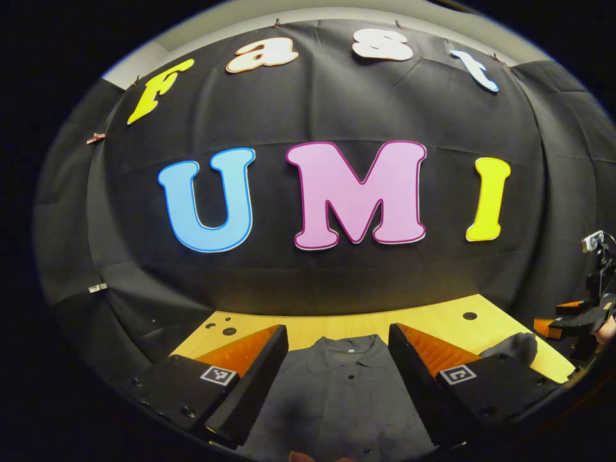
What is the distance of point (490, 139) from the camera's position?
1.234 ft

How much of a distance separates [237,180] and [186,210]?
0.651ft

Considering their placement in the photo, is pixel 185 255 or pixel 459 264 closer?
pixel 459 264

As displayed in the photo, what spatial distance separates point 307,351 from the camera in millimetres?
466

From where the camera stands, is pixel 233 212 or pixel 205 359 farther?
pixel 233 212

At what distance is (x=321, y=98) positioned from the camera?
17.22 inches

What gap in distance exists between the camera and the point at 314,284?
1.993 ft

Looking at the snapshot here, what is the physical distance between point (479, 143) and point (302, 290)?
0.762 meters

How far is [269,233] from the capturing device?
1.809 feet

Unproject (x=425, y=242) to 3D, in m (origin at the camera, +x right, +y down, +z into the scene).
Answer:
(0.320, 0.036, 0.498)

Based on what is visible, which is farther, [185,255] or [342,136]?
[185,255]

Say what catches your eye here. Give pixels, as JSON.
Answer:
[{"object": "dark shirt", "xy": [338, 398]}]

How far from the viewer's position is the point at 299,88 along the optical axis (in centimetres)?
43.6

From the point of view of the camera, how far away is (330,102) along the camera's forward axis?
438 mm

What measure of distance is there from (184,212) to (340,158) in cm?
47.9

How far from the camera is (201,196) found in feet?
1.746

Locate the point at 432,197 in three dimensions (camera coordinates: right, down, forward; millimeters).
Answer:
(321, -102, 460)

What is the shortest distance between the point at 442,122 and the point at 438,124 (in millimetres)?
17
